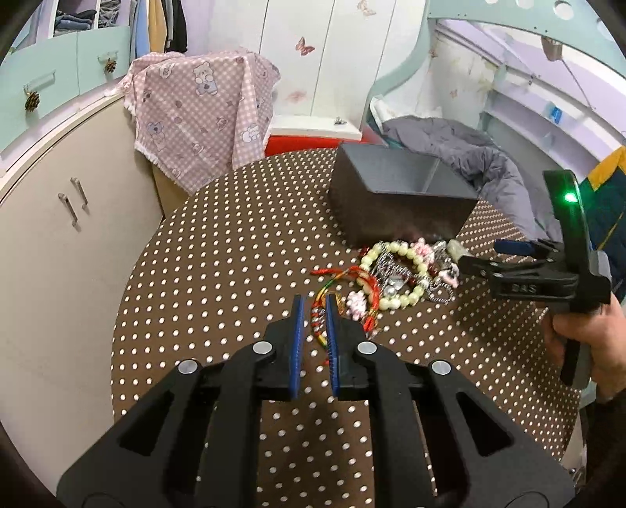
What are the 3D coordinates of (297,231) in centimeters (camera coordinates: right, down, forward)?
(-1.6, -0.9, 23.2)

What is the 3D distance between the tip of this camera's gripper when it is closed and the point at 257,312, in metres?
0.058

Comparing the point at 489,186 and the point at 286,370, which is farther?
the point at 489,186

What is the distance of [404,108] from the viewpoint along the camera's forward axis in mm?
1513

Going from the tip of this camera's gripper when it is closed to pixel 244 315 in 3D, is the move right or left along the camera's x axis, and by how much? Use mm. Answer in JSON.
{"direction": "left", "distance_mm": 50}

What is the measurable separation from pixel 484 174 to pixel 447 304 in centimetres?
109.4

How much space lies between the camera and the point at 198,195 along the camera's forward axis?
250 mm

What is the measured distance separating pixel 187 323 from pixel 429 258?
0.221 m

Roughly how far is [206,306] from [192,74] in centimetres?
85.3

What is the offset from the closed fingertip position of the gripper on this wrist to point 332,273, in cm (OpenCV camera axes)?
(1.6, -0.8, 7.3)

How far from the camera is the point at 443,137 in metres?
1.207

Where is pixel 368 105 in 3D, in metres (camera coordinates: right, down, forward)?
(0.380, -0.953, 1.474)

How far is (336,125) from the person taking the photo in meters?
1.404

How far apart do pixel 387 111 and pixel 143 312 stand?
1.661m

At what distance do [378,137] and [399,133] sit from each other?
170 millimetres

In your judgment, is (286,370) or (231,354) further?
(231,354)

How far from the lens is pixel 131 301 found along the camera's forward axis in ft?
0.486

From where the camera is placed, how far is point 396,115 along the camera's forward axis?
139.8cm

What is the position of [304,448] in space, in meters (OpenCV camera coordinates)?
(-0.005, 0.123, 0.104)

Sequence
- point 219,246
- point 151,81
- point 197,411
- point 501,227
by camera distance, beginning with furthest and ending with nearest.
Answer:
point 151,81 > point 501,227 > point 219,246 > point 197,411

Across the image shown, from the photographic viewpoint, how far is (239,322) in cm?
16.1

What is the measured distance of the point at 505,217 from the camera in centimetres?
34.2

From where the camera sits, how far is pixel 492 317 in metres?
0.187

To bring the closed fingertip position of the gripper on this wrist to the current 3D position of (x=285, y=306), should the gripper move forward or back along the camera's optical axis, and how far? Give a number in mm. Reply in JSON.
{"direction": "forward", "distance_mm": 44}

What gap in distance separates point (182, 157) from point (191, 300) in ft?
2.858

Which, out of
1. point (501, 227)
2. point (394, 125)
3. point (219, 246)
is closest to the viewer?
point (219, 246)

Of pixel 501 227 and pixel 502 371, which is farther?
pixel 501 227
